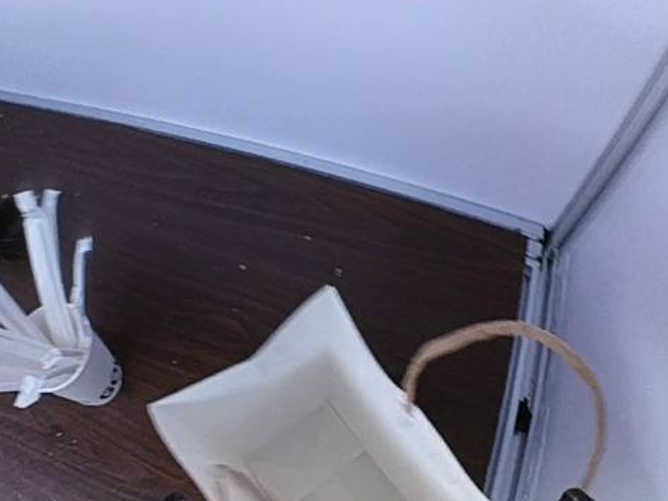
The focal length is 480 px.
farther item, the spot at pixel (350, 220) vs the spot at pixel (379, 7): The spot at pixel (350, 220)
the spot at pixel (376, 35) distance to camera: 46.0 cm
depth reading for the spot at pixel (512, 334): 50.9 cm
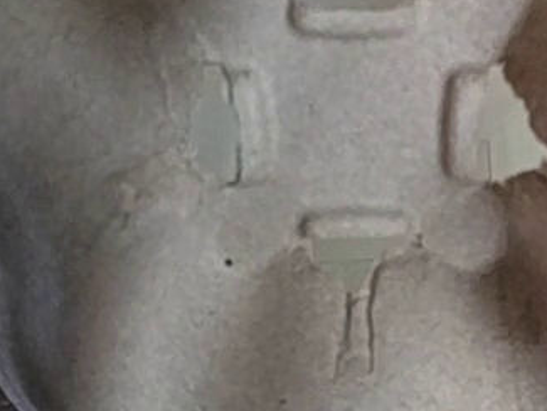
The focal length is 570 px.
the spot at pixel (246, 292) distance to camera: 10.1 cm
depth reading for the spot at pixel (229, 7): 8.3 cm
